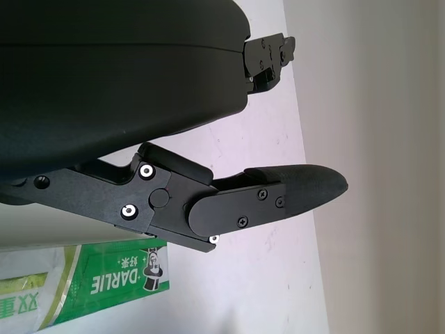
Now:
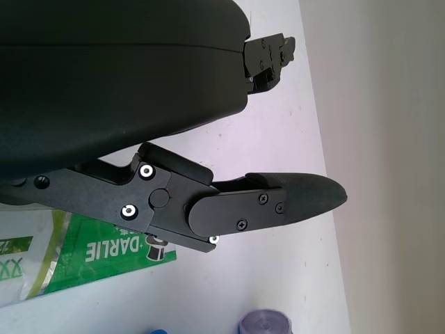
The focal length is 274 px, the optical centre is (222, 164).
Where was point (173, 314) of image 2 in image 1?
out of view
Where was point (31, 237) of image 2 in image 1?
[46, 273]
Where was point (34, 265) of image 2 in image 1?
[47, 298]
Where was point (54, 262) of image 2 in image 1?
[64, 295]
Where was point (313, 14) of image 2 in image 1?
[303, 50]
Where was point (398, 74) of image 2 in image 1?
[379, 109]
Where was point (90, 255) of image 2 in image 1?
[95, 287]
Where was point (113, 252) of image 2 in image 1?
[115, 285]
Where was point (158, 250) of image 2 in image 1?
[154, 280]
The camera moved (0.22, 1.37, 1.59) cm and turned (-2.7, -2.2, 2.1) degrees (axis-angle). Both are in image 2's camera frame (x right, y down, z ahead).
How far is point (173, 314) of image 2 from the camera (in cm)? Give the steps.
In image 1: out of view, so can't triangulate
Depth by eye ≈ 15.8 cm
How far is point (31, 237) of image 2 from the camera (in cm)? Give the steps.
In image 1: (46, 273)
Lens distortion: small
Without the rotation = (46, 273) rotated by (2.7, 2.2, -2.1) degrees = (67, 262)
Shift in x = 67 − 31 = 36 px
Pixels from centre = 67 − 222 = -155 px
Depth = (focal length × move right − pixels from centre × move ahead) ÷ shift = (274 × 0.22 − (-155) × 1.59) ÷ 36 = (60.28 − (-246.45)) ÷ 36 = 306.73 ÷ 36 = 8.5 cm
